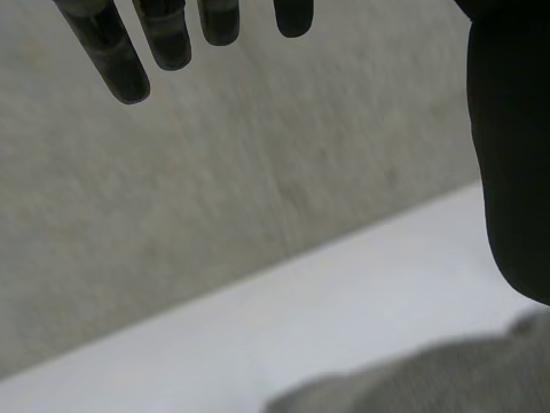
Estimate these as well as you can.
Need depth of the point at column 486, row 267 from the camera.
0.57 meters.
Need depth of the point at column 159, row 403 from the camera.
0.52 meters.
Need depth of the point at column 336, row 88 from the camera.
0.73 meters.
Need depth of the point at column 138, row 223 from the camera.
0.68 meters.
Need depth of the point at column 268, row 351 from the camera.
0.55 meters.
